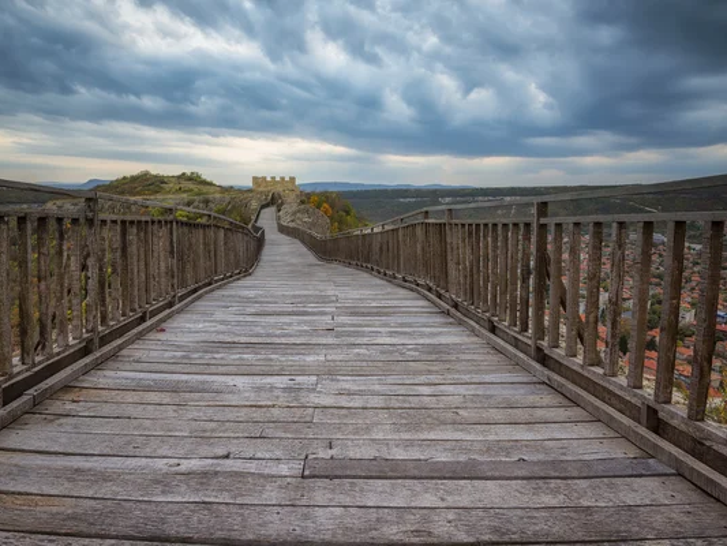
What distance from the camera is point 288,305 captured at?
639cm

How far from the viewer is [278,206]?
6526 cm

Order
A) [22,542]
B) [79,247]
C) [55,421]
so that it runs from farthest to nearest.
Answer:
[79,247], [55,421], [22,542]

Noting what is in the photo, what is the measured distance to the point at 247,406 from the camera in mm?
2884

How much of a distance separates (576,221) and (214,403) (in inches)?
89.5

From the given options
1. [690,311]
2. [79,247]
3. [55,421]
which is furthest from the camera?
[79,247]

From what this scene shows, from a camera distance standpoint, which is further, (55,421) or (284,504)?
(55,421)

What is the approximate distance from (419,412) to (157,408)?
4.58 feet

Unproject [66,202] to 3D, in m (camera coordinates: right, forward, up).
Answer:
(-2.11, 3.76, 0.50)

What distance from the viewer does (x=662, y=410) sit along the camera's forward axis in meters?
2.22

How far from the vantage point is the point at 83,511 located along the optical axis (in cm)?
183

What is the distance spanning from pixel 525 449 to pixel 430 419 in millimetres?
520

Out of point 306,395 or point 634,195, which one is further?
point 306,395

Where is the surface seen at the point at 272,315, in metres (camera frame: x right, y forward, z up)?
(-0.97, 5.60, -0.45)

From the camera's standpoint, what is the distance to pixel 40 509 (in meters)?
1.83

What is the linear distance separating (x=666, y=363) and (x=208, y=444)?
201cm

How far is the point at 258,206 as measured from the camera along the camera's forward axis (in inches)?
2673

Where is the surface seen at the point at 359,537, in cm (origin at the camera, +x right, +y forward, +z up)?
(-1, 170, -85)

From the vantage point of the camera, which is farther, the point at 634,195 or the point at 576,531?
the point at 634,195

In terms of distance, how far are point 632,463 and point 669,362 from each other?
45 cm

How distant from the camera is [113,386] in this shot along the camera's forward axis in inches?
125

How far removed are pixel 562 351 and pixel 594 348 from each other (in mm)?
417

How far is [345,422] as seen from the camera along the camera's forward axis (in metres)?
2.65
